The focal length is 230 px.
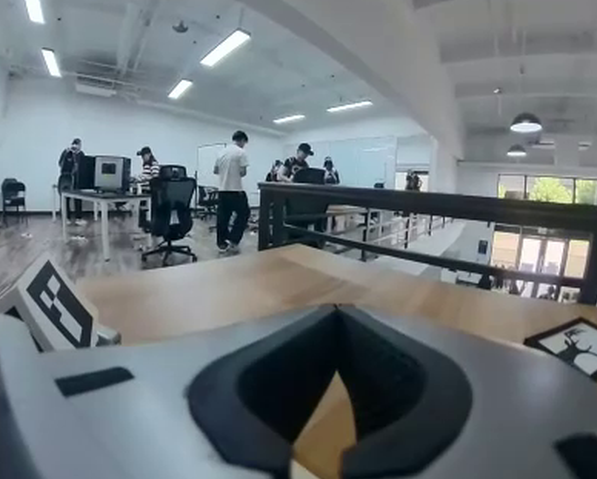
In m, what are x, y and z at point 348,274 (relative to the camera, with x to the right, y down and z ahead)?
(0.148, 0.109, 0.695)

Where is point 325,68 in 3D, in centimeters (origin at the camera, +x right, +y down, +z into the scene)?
(44.9, -340.5, 384.0)

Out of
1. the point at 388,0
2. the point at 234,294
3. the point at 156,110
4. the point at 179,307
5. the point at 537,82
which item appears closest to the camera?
the point at 179,307

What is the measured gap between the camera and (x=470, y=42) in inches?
88.00

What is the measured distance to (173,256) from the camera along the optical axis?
2.77 m

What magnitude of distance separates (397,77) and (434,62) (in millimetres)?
1644

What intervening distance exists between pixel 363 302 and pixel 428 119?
345.9 centimetres

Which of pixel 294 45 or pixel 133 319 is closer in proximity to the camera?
pixel 133 319

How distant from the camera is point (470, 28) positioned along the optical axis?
6.352ft

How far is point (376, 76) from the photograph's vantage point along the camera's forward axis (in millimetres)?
1799

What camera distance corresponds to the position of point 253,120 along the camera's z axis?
5.44m

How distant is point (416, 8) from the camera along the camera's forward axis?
1.83 m

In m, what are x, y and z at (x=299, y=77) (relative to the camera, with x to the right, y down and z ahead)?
(-0.085, -3.534, 4.357)

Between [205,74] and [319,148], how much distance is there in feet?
10.77

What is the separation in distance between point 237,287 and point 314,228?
4.880 ft

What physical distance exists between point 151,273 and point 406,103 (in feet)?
9.95

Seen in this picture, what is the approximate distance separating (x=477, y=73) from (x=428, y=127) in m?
1.71

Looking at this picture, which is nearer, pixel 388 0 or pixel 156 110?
pixel 388 0

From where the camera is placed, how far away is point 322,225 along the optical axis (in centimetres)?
206.9

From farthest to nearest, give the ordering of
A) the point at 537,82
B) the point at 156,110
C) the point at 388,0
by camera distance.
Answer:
1. the point at 156,110
2. the point at 537,82
3. the point at 388,0

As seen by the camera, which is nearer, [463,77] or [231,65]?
[463,77]

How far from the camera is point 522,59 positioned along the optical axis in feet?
6.36

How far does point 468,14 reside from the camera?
1.69 m
